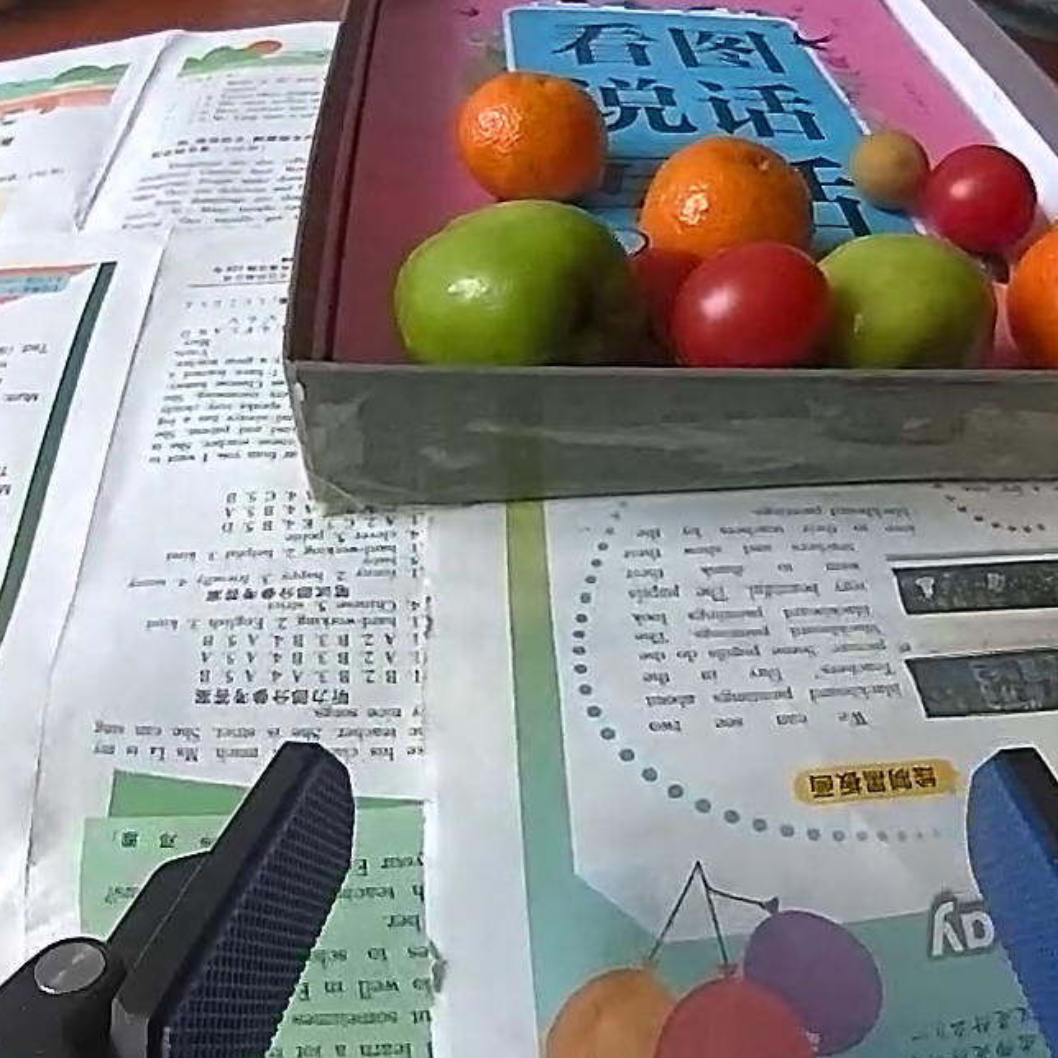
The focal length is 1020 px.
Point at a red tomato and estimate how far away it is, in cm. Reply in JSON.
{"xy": [749, 308], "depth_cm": 18.7}
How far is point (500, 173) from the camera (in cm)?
24.8
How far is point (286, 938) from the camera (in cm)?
9.1
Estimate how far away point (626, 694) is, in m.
0.183
